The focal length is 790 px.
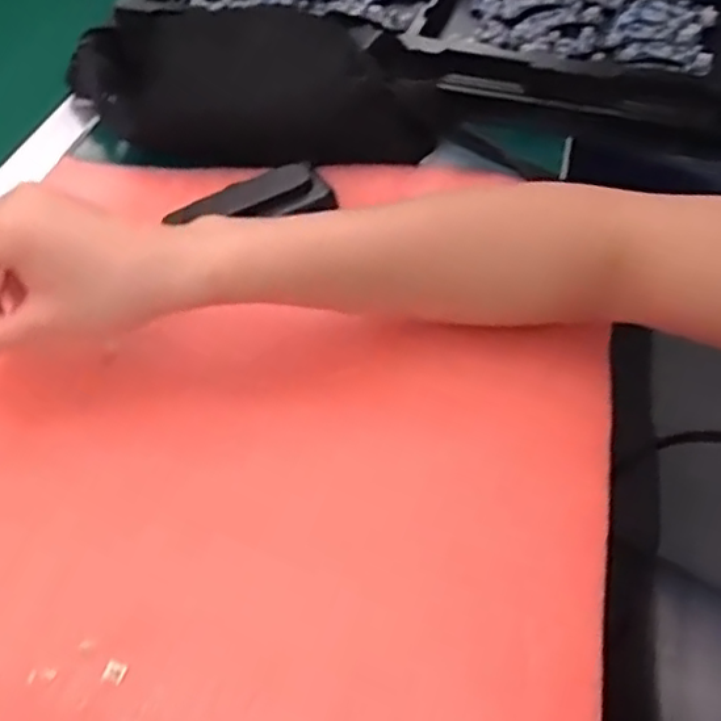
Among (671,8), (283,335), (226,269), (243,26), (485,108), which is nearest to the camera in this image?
(226,269)

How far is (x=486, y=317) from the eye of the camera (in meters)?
0.411

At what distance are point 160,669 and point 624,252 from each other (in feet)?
0.880

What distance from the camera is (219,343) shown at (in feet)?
1.308

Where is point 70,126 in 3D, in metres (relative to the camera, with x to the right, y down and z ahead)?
(-0.243, -0.196, 0.626)

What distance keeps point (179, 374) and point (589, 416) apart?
0.658ft

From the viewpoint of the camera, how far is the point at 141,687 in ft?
1.029

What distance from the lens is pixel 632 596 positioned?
0.582 m

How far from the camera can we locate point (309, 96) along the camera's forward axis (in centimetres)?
50.0

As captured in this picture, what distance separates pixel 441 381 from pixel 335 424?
0.192ft

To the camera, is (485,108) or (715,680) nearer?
(715,680)

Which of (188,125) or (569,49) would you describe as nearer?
(188,125)

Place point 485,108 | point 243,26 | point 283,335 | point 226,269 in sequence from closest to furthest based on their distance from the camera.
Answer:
point 226,269, point 283,335, point 243,26, point 485,108

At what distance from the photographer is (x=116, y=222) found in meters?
0.350

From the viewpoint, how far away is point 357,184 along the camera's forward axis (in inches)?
20.46

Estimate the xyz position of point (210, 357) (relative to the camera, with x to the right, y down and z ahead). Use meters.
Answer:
(-0.076, -0.002, 0.396)

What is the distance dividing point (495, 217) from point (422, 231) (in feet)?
0.116

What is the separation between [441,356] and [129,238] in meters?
0.167

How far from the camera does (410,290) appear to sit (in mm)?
389

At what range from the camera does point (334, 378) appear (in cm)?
40.0

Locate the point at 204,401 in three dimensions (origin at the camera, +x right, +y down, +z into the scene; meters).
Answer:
(-0.078, 0.020, 0.388)

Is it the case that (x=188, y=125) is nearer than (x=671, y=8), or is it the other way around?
(x=188, y=125)

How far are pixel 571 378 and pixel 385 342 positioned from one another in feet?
0.305
